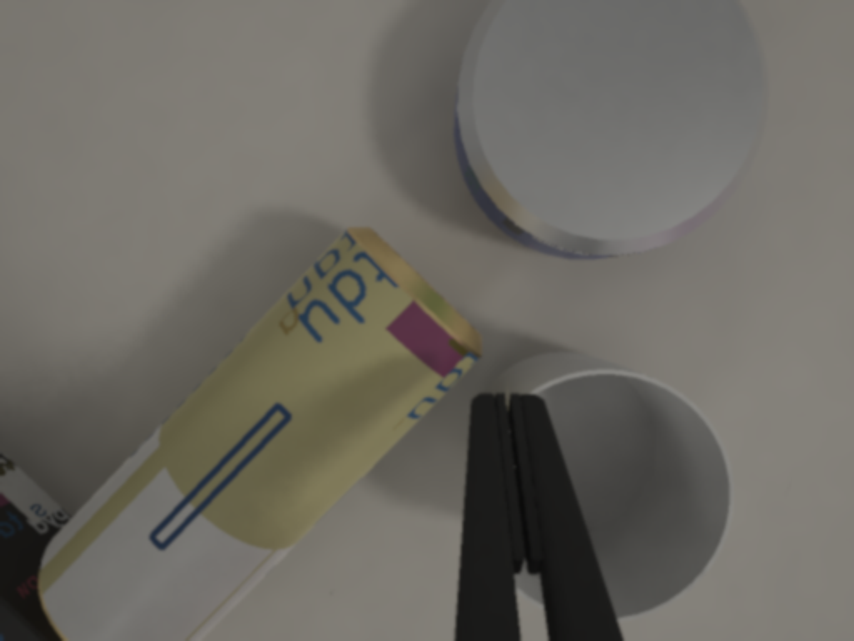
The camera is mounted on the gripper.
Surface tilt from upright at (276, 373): 66°
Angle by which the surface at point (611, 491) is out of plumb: 90°
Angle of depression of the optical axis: 86°
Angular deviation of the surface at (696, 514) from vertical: 1°
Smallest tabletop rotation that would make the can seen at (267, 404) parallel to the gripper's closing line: 46°
